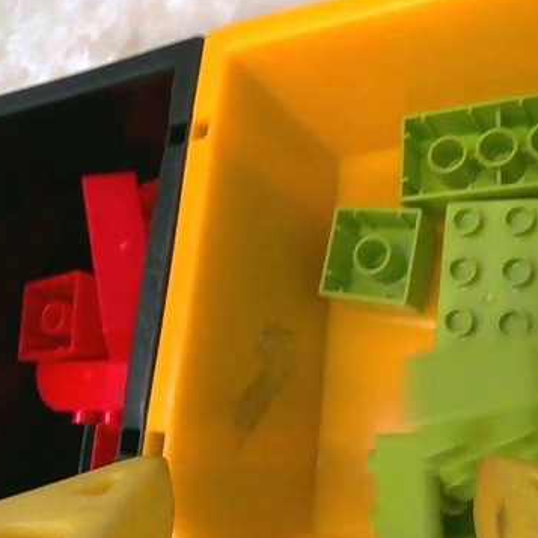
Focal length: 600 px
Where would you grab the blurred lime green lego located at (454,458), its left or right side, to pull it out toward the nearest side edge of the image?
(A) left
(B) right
(B)

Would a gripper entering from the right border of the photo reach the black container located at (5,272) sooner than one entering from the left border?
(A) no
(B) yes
(A)

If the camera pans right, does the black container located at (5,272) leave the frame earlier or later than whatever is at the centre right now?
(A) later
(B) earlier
(B)

